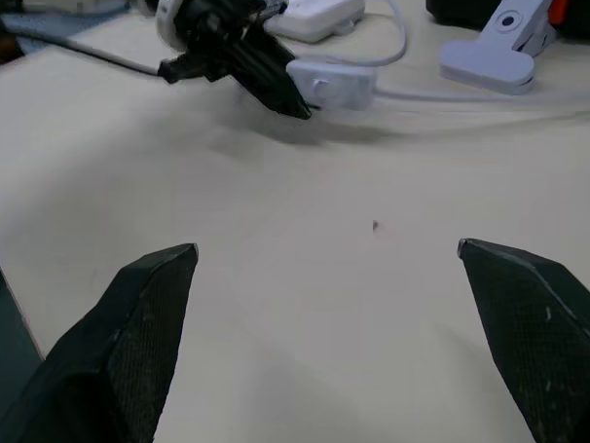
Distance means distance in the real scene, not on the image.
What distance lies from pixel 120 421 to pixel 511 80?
302mm

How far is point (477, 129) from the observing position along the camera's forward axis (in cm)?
25.2

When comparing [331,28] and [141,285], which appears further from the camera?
[331,28]

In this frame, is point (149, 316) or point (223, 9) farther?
point (223, 9)

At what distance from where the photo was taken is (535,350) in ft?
0.232

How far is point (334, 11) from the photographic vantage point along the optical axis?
1.233 ft

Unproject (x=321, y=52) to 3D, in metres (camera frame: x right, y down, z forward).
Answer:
(0.026, -0.163, 0.367)

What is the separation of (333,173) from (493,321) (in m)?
0.172

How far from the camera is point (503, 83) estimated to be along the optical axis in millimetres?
270

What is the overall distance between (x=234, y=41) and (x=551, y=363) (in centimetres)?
24.6

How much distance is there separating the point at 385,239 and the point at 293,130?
122 mm

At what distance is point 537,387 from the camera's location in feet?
0.229

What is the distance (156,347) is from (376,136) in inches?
8.86

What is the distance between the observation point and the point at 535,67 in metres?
0.288

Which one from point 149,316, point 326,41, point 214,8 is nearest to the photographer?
point 149,316

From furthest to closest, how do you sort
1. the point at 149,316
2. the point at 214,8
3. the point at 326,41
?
the point at 326,41 > the point at 214,8 > the point at 149,316

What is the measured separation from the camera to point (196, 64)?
255mm

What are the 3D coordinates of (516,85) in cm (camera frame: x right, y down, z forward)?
(15.4, -9.5, 26.5)

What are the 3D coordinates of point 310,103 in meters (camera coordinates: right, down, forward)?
(0.010, -0.081, 0.264)

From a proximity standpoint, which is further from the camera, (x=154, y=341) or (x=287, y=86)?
(x=287, y=86)

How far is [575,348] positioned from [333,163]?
20.3 cm

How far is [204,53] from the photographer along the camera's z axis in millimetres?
253

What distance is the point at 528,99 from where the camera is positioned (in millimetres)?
265
